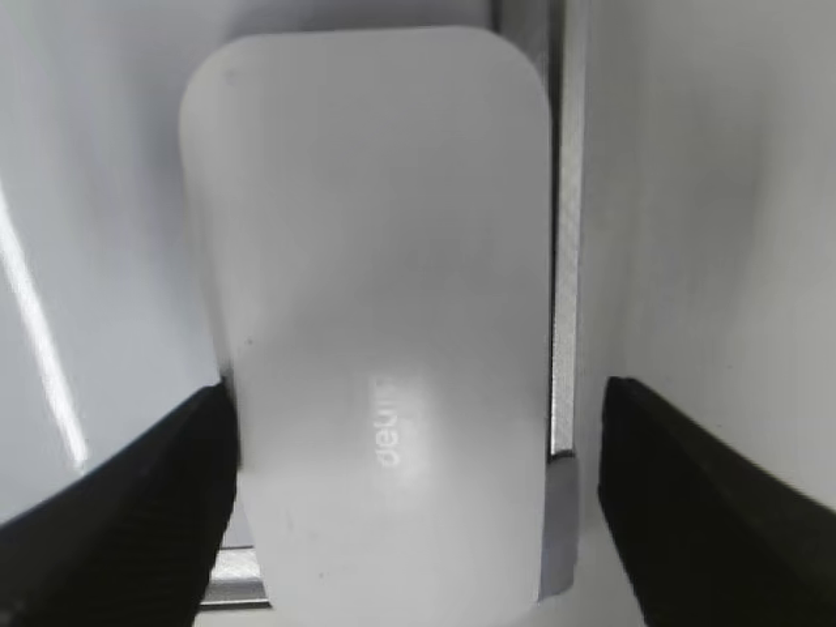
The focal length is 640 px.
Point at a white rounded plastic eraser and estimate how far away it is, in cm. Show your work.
Position in the image: (380, 327)
Edges: (217, 327), (547, 327)
Size in the image = 547 - 217 = 330 px
Physical size: about 5.8 cm
Depth = focal length * physical size / size in the image = 640 * 5.8 / 330 = 11.2 cm
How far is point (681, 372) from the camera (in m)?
0.17
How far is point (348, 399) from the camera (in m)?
0.12
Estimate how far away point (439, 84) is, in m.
0.10
